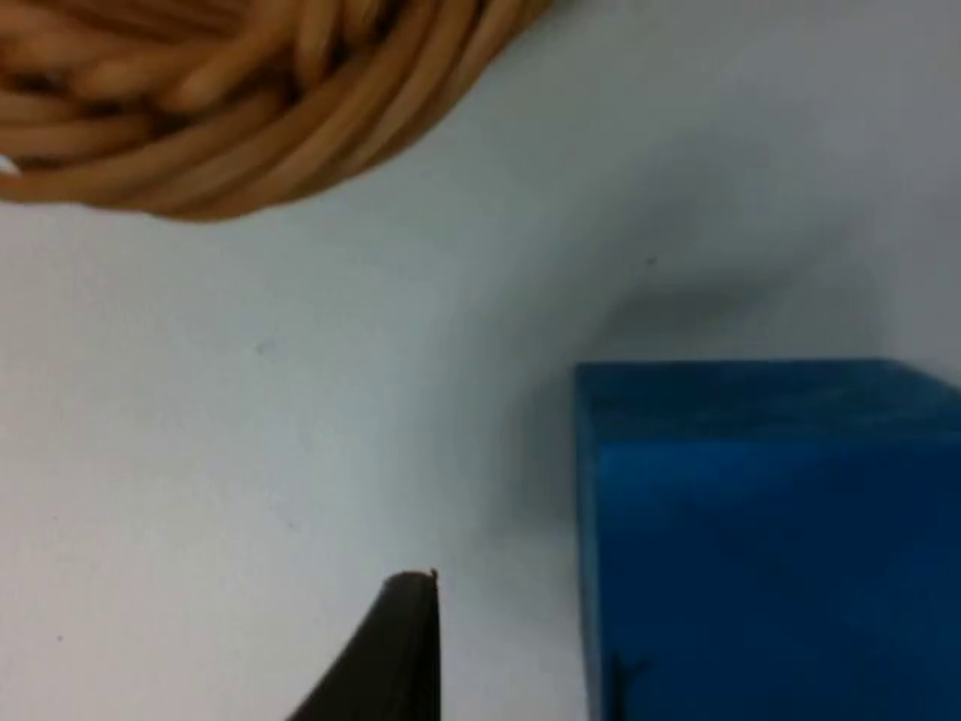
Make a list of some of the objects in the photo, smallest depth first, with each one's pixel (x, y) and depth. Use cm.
1. brown wicker basket: [200, 110]; 7.3 cm
2. blue box: [760, 541]; 9.6 cm

